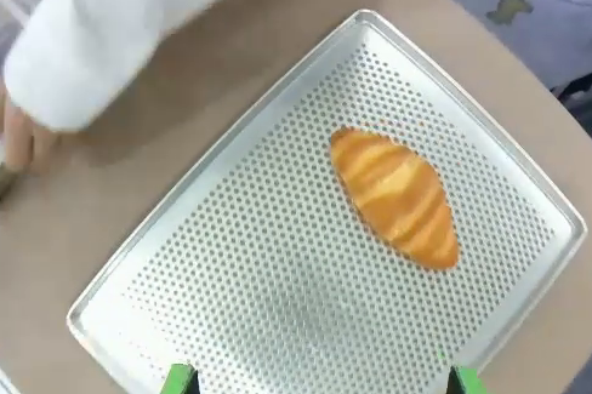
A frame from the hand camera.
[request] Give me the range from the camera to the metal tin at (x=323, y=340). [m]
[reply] 0.375 meters
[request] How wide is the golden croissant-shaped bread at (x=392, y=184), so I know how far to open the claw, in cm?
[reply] 6.8 centimeters
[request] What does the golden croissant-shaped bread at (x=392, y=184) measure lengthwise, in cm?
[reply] 13.5 centimeters
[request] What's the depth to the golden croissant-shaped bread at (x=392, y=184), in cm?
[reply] 33.1 centimeters
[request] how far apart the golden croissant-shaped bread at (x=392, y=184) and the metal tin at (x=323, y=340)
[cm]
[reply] 14.5 centimeters
